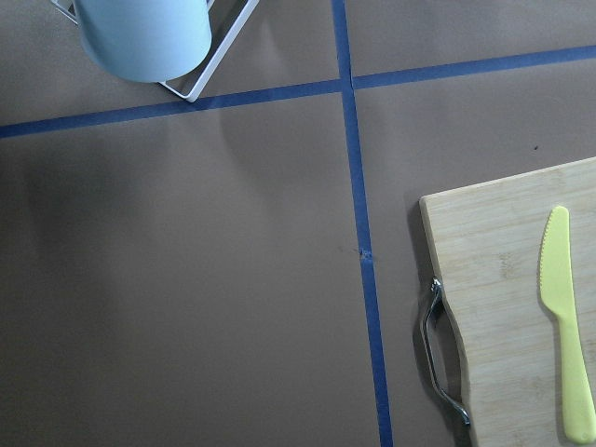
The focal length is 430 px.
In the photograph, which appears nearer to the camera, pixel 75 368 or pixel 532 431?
pixel 532 431

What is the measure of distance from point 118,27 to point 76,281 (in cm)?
20.9

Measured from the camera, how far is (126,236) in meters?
0.338

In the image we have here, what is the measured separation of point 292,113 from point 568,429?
309 mm

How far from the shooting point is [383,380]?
333mm

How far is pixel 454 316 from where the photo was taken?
1.038 ft

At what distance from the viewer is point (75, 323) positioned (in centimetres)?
34.1

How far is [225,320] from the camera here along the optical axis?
0.336 metres

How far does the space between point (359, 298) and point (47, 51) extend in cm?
31.2

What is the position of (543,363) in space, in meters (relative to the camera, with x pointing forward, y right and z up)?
(0.312, 0.177, -0.100)

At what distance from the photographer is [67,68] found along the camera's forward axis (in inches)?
13.36

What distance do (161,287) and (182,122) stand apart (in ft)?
0.424

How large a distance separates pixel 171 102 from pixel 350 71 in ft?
0.459

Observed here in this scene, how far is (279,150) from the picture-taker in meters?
0.333

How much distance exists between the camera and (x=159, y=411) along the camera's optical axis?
13.34 inches

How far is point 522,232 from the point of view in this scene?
1.023ft

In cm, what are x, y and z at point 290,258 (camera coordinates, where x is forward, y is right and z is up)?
(33.4, -0.6, -2.5)

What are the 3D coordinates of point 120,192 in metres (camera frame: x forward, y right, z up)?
(0.338, -0.139, 0.026)

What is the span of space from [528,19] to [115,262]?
36.4cm

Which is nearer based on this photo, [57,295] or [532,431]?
[532,431]
